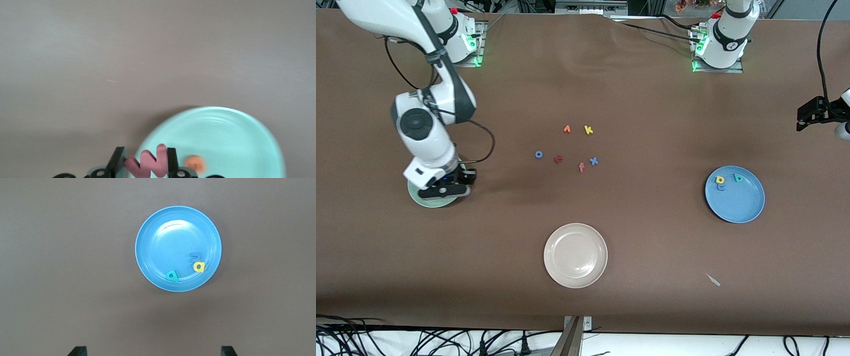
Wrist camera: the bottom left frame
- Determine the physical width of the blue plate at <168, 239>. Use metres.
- approximately 0.200 metres
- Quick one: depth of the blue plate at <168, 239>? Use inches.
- approximately 21.1 inches
